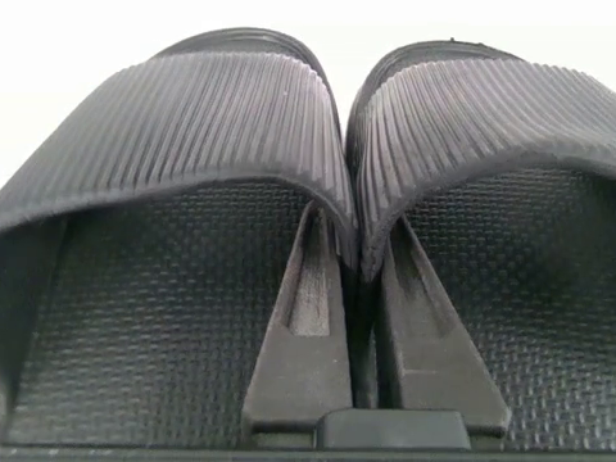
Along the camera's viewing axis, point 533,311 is 0.109 m out.
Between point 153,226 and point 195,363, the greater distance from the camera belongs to point 153,226.
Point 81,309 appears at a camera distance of 0.110 m.
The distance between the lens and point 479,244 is 0.116 m.
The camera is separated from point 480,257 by 0.115 m.
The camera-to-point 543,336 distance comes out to 0.106 m.
